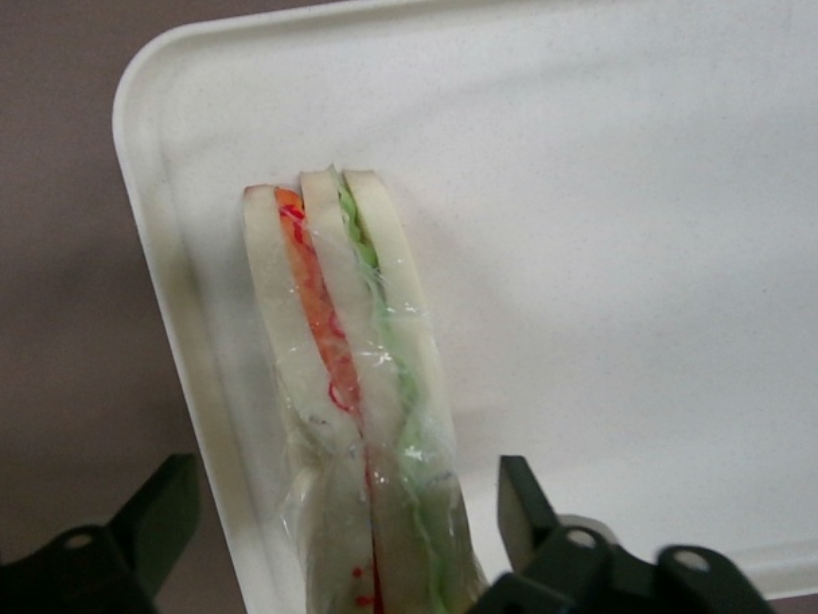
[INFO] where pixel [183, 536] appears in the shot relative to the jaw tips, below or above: Below.
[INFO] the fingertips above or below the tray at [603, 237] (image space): Below.
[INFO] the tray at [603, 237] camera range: 19.6 cm.
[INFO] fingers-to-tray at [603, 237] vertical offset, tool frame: Up 6.9 cm.
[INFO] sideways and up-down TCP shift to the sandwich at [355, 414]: Right 0.2 cm and up 2.2 cm.
